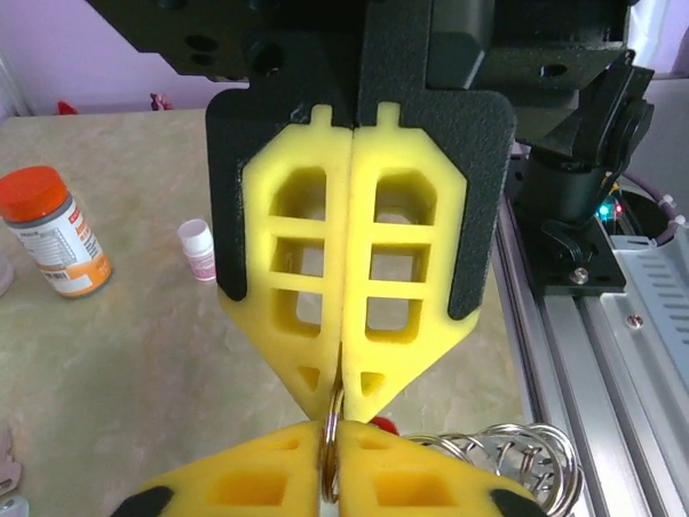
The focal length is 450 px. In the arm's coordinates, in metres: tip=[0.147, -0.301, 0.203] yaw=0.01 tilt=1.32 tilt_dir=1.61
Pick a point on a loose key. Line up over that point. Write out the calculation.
Loose key: at (2, 475)
Where the gripper would land: (327, 414)
Gap right in the picture ≈ -0.235 m
Gap up in the picture ≈ 0.068 m (as if seen from straight overhead; perspective puts the point's pixel below the landing spot)
Picture right, in the arm's axes = (cos(yaw), sin(yaw)) = (cos(0.01), sin(0.01)) = (1.000, 0.010)
Picture up, in the arm's axes = (-sin(yaw), cos(yaw)) = (-0.010, 1.000)
Move = gap right × picture right + gap up × picture up = -0.235 × (1.000, 0.010) + 0.068 × (-0.010, 1.000) = (-0.236, 0.066) m
Goal = tip + move = (0.147, -0.301) + (-0.236, 0.066) = (-0.089, -0.235) m
Length of the move = √((-0.236)² + 0.066²) = 0.245 m
Lined up already (within 0.02 m)? 0.245 ≥ 0.02, so no
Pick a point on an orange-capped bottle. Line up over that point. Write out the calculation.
Orange-capped bottle: at (54, 229)
Where the gripper would land: (327, 414)
Gap right in the picture ≈ -0.233 m
Gap up in the picture ≈ 0.229 m
Picture right, in the arm's axes = (cos(yaw), sin(yaw)) = (cos(0.01), sin(0.01)) = (1.000, 0.010)
Picture up, in the arm's axes = (-sin(yaw), cos(yaw)) = (-0.010, 1.000)
Move = gap right × picture right + gap up × picture up = -0.233 × (1.000, 0.010) + 0.229 × (-0.010, 1.000) = (-0.235, 0.227) m
Goal = tip + move = (0.147, -0.301) + (-0.235, 0.227) = (-0.088, -0.074) m
Length of the move = √((-0.235)² + 0.227²) = 0.327 m
Lined up already (within 0.02 m)? 0.327 ≥ 0.02, so no
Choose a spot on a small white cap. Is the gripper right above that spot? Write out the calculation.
Small white cap: at (197, 248)
Where the gripper would land: (327, 414)
Gap right in the picture ≈ -0.131 m
Gap up in the picture ≈ 0.240 m
Picture right, in the arm's axes = (cos(yaw), sin(yaw)) = (cos(0.01), sin(0.01)) = (1.000, 0.010)
Picture up, in the arm's axes = (-sin(yaw), cos(yaw)) = (-0.010, 1.000)
Move = gap right × picture right + gap up × picture up = -0.131 × (1.000, 0.010) + 0.240 × (-0.010, 1.000) = (-0.133, 0.239) m
Goal = tip + move = (0.147, -0.301) + (-0.133, 0.239) = (0.014, -0.062) m
Length of the move = √((-0.133)² + 0.239²) = 0.274 m
Lined up (within 0.02 m)? 0.274 ≥ 0.02, so no
